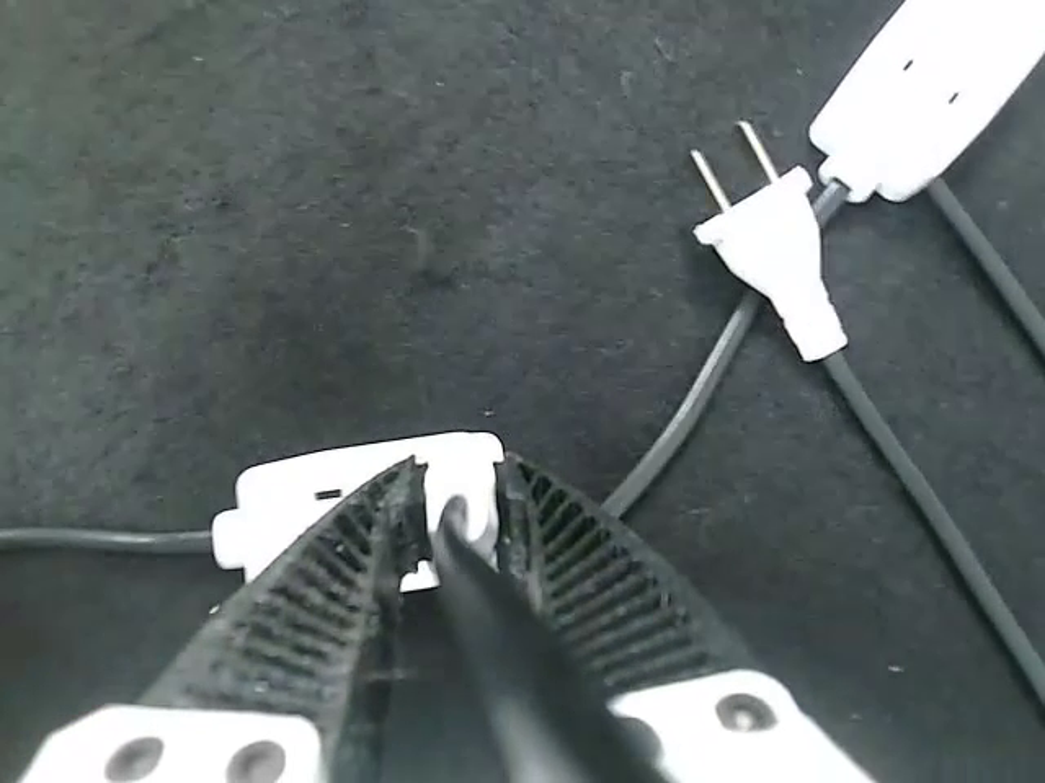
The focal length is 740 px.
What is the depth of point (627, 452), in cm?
16.4
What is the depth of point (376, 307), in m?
0.168
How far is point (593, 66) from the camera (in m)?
0.177
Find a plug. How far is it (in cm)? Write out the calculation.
Pixel: (768, 237)
Opposite edges: (737, 276), (813, 209)
Span in the image = sqrt((813 - 737)^2 + (276 - 209)^2) = 101 px
Physical span ≈ 2.1 cm
Distance from the camera = focal length * physical span / span in the image = 740 * 2.1 / 101 = 15.4 cm
